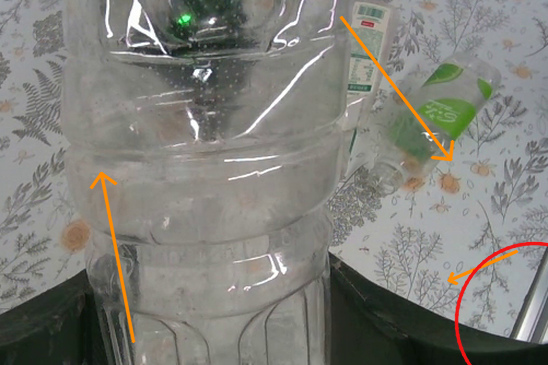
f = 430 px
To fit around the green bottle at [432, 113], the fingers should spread 51 millimeters.
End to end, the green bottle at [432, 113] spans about 154 millimeters.
